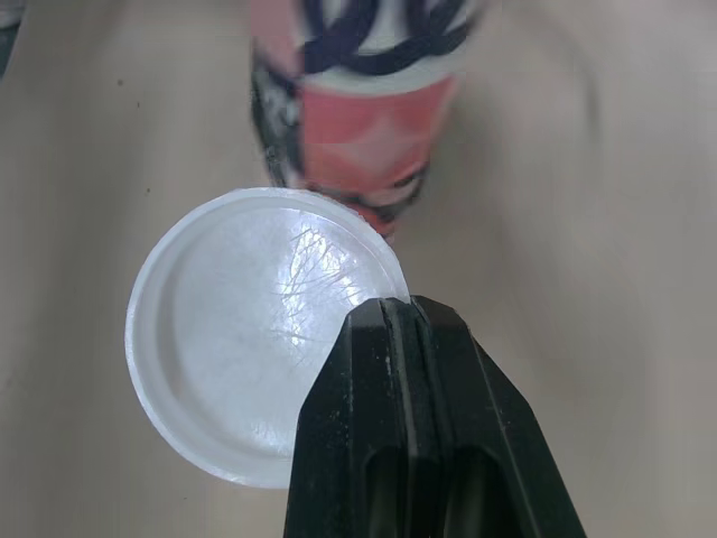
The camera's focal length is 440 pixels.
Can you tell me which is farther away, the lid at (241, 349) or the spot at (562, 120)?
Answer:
spot at (562, 120)
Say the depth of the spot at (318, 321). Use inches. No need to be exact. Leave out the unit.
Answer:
4
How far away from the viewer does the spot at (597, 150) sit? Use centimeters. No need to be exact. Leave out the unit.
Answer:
23
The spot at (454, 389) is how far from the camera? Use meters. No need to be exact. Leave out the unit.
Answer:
0.06
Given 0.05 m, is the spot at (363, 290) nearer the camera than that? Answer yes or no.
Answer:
No
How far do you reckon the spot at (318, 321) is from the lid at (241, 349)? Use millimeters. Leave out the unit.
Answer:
20
